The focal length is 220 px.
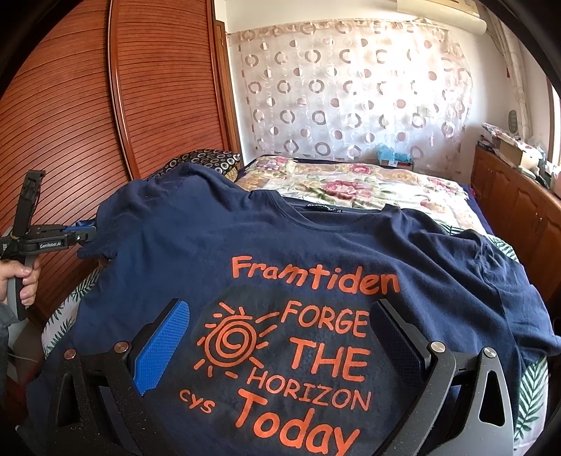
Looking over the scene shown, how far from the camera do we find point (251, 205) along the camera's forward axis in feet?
1.162

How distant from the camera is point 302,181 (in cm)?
112.8

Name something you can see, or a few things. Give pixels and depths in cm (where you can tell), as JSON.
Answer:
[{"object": "floral bedspread", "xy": [368, 185], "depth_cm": 103.4}, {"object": "wooden cabinet", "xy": [518, 207]}, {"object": "navy T-shirt", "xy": [298, 253], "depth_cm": 26.1}]

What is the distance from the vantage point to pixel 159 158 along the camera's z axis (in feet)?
2.769

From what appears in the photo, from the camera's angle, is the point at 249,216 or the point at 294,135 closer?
the point at 249,216

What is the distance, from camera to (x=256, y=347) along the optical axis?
0.171 meters

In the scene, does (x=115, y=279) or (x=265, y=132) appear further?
(x=265, y=132)

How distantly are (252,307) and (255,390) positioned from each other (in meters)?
0.086

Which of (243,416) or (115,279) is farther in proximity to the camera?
(115,279)

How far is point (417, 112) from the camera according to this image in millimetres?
1342

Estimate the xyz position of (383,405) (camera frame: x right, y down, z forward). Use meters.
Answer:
(0.077, 0.123, 0.111)

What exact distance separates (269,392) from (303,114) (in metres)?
2.098

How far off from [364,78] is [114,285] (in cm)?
207.2

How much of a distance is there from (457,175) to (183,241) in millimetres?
2208

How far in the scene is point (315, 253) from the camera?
10.03 inches

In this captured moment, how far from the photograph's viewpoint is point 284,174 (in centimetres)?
124.0

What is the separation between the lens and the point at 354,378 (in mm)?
135

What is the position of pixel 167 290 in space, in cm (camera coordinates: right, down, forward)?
(-13.3, 6.1, 23.0)
